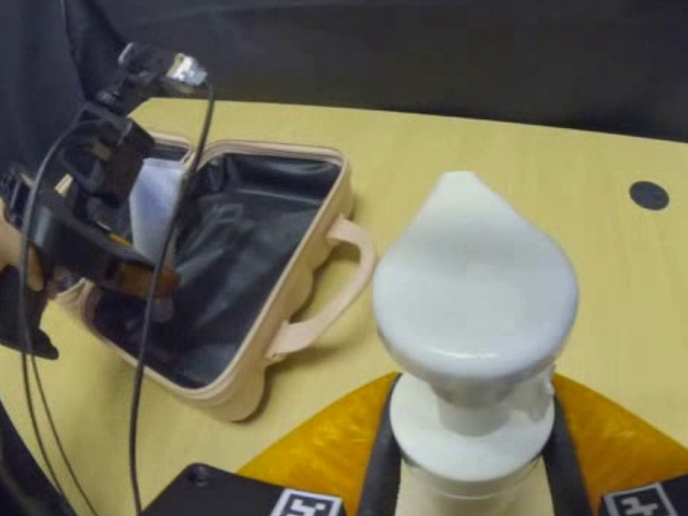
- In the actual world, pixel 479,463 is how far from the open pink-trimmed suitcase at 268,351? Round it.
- 31 centimeters.
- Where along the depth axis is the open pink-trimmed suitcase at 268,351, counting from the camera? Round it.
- 40 centimeters.
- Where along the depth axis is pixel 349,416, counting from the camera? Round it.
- 12 centimeters.
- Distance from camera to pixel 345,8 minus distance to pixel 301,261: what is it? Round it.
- 18 centimeters.
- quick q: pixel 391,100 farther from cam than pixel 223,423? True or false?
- True.
